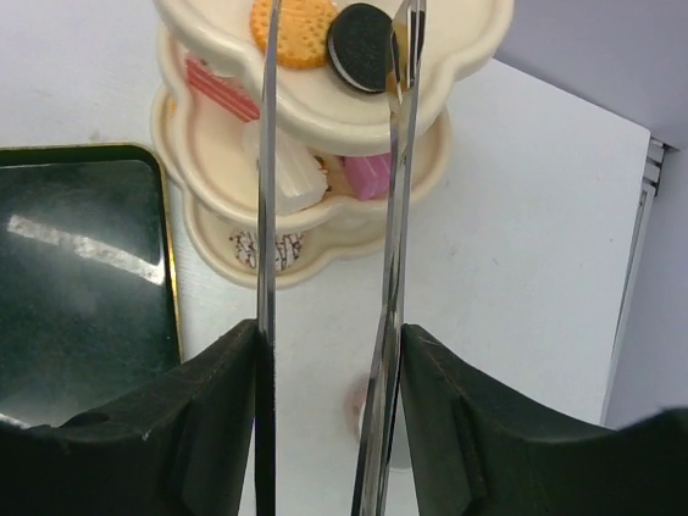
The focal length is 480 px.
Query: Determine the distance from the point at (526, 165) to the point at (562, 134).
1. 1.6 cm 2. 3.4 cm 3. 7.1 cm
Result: 3
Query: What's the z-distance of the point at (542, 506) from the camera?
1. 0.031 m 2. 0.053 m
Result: 2
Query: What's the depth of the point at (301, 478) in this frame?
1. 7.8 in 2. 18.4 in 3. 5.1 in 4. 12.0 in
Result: 2
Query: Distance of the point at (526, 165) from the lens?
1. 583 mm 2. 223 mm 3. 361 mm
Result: 1
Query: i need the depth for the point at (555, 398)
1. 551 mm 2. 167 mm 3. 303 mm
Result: 1
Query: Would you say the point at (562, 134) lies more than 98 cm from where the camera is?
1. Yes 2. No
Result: 2
